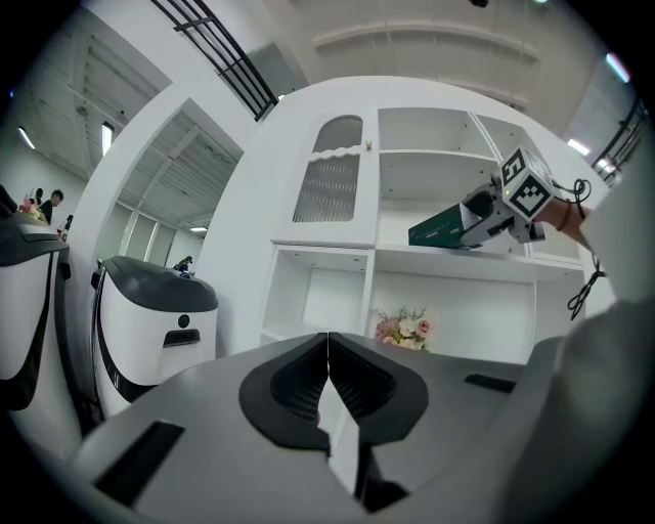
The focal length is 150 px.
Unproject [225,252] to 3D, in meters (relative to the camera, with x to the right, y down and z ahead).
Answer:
(-0.668, -0.053, 0.923)

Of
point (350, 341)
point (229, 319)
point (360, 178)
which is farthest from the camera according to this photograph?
point (229, 319)

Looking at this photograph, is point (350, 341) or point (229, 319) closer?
point (350, 341)

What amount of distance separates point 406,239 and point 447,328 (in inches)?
13.98

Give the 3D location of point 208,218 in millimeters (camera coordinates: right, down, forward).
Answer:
(-3173, -1129, 3501)

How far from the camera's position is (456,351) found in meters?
0.390

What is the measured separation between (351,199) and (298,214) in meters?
0.158

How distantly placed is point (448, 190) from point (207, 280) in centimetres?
145.3

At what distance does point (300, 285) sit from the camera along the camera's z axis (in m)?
0.570

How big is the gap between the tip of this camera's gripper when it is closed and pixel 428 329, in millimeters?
290

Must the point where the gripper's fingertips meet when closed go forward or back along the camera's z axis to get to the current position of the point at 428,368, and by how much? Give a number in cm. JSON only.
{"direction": "back", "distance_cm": 5.6}

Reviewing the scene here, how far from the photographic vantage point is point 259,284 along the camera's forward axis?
73.8cm

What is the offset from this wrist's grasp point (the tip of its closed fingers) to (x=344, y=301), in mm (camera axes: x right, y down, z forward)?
(61, 102, 458)

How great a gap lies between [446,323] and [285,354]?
59.0cm

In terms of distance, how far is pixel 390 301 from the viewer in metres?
0.524

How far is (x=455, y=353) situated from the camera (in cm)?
38.9

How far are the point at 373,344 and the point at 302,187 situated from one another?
18.98 inches

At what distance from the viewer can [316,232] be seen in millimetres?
393

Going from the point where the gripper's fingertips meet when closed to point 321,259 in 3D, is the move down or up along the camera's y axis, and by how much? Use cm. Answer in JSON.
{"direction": "up", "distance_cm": 5.6}

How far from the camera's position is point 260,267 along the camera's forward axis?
764 mm

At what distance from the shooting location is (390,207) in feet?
2.001

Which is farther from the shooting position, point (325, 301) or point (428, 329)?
point (325, 301)

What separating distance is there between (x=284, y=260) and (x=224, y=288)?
0.641 meters

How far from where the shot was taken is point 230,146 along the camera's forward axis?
1.241 meters

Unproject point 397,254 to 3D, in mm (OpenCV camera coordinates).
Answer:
(172, -14, 351)

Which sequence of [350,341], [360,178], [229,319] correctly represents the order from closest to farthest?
1. [350,341]
2. [360,178]
3. [229,319]
